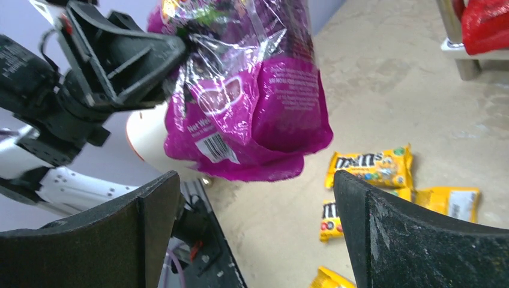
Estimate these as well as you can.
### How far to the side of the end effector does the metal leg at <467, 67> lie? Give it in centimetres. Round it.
Right by 29 cm

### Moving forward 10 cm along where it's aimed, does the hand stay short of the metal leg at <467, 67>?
Yes

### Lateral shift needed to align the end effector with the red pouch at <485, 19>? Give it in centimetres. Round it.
Right by 24 cm

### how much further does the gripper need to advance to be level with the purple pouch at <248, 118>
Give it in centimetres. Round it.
Roughly 3 cm

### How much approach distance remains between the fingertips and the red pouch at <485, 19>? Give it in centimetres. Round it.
Roughly 20 cm

